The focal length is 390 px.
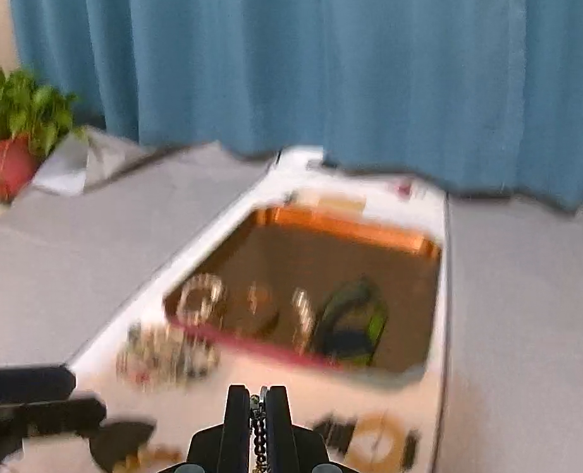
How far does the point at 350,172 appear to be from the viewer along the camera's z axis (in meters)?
0.71

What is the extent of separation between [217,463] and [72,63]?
3.068 ft

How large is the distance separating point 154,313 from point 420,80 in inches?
20.08

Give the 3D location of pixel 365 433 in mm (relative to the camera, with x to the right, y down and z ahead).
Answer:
(56, 137, 248)

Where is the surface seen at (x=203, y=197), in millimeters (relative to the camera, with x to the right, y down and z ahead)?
(-141, -66, 624)

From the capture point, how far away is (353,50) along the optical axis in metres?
0.56

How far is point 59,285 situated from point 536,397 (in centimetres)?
52.5

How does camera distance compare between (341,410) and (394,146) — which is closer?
(341,410)

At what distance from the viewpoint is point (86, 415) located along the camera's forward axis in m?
0.14

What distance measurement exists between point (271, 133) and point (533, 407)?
2.048 ft

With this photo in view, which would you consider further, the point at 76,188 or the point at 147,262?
the point at 76,188

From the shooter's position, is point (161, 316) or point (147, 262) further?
point (147, 262)

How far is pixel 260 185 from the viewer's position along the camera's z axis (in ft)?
2.16

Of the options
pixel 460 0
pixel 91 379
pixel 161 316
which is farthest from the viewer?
pixel 460 0

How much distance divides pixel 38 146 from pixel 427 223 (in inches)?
28.98

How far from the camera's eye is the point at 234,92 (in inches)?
27.43

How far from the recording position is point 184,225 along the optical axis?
54.1 centimetres

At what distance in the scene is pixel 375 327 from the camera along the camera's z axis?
0.30 metres

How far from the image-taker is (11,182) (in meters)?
0.66

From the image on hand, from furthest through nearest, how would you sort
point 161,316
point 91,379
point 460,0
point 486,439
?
point 460,0, point 161,316, point 91,379, point 486,439

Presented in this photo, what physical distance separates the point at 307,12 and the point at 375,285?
1.632 ft

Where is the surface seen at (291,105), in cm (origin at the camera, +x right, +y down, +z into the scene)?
(0.4, -25.2, 71.5)

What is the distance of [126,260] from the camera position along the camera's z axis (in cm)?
46.0
